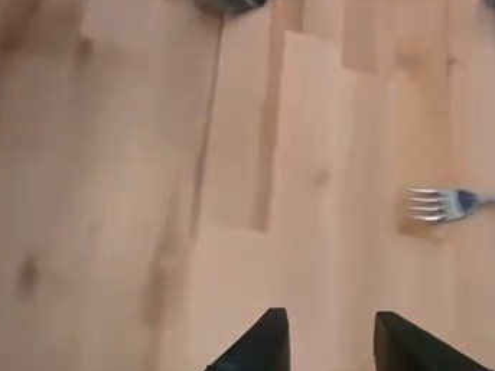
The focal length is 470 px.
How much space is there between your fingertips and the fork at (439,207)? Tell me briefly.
The fork at (439,207) is 9.5 inches away.
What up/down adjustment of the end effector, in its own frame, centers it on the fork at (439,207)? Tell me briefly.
Move 1.1 inches down.
